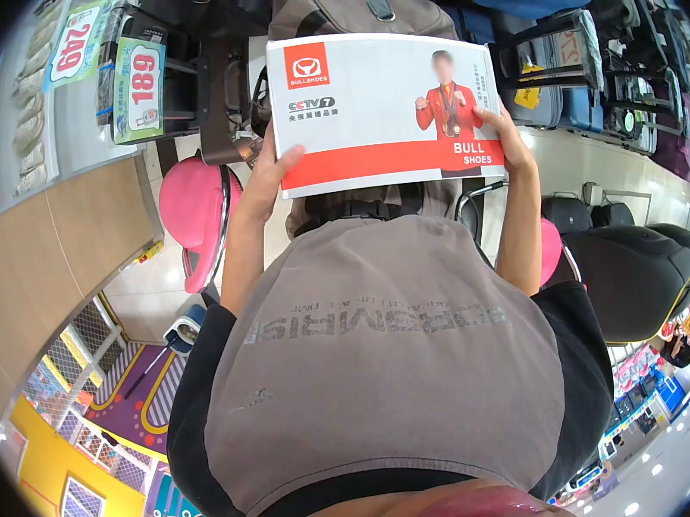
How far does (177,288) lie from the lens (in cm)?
205.5

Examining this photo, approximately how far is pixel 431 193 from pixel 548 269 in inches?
41.97

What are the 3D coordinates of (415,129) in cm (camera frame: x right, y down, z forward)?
(9.1, -17.0, 31.2)

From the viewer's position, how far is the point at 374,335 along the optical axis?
19.2 centimetres

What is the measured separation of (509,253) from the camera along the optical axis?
14.54 inches

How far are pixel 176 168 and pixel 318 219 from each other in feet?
2.56

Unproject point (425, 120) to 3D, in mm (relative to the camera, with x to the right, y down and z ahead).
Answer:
(106, -186, 311)

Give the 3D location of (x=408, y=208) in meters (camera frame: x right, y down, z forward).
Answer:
(0.092, -0.072, 0.377)

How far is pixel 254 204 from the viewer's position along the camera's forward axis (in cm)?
30.5

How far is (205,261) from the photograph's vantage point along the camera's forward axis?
2.249ft

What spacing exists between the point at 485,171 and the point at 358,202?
0.659ft

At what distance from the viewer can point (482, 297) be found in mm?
215

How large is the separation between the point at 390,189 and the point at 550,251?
3.569 ft

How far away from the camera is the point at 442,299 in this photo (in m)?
0.23

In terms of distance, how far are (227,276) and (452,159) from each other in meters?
0.36

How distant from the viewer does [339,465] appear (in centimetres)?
11.9

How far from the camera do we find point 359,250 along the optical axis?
0.28 metres
